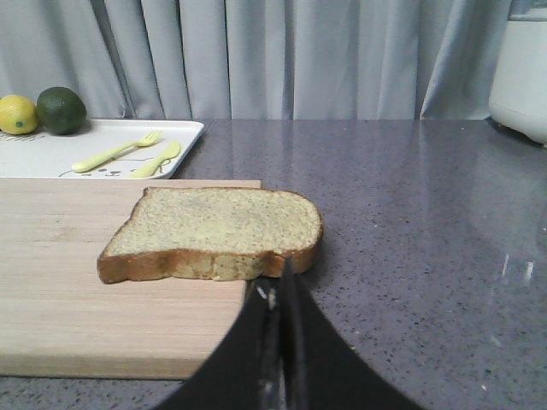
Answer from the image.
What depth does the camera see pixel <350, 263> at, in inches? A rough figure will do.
12 in.
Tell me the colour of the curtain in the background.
The curtain is a pale bluish grey.
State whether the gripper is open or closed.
Closed
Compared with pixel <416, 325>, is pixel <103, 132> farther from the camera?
Yes.
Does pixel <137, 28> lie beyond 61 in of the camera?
No.
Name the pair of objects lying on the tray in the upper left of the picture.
A fork and a knife
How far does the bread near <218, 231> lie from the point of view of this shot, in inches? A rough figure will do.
12 in.
